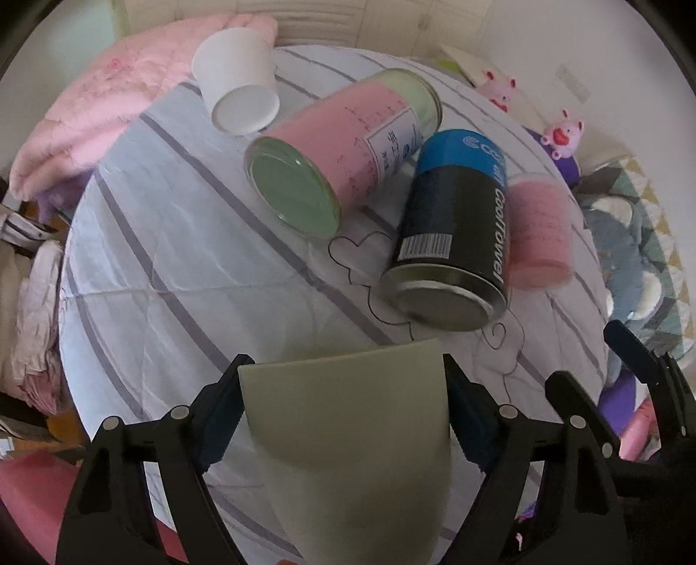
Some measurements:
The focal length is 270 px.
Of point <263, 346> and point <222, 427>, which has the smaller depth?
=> point <222, 427>
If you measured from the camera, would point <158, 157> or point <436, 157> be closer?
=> point <436, 157>
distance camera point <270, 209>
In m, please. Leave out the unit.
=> 0.157
